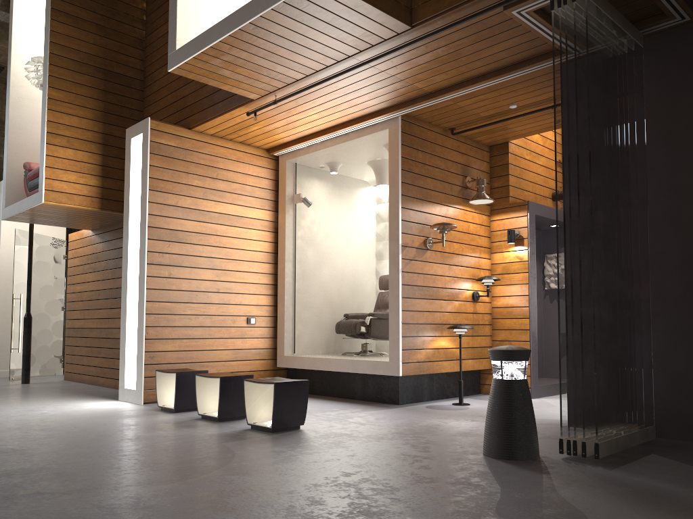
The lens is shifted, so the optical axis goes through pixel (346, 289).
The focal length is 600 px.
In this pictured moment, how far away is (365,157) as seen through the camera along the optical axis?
7.39 meters

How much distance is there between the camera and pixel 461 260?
6.91 m

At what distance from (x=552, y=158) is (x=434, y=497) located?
20.8ft

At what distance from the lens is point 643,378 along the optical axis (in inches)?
164

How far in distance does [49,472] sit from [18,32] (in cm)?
706

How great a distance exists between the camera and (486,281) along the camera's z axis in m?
6.89

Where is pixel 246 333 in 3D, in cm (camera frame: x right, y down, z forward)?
(-121, 53, 724)

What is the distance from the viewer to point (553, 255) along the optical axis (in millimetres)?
8094

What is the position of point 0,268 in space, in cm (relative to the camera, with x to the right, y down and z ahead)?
(-559, -34, 968)

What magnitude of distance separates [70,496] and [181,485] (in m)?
0.51

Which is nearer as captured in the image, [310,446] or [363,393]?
[310,446]

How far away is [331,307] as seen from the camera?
799 centimetres

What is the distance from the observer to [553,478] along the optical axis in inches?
127

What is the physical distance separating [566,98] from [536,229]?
4480mm

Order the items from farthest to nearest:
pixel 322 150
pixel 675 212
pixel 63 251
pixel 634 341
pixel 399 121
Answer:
pixel 63 251 > pixel 322 150 > pixel 399 121 > pixel 675 212 > pixel 634 341

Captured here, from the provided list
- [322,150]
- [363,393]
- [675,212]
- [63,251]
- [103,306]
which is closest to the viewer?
[675,212]

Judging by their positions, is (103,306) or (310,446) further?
(103,306)

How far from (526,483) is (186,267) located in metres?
4.69

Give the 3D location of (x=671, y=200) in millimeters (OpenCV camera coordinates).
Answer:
(2416, -664, 4462)

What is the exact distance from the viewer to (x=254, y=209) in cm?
741

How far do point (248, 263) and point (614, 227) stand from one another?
449 centimetres

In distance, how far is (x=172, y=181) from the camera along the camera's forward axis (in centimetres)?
666

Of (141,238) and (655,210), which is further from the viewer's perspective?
(141,238)
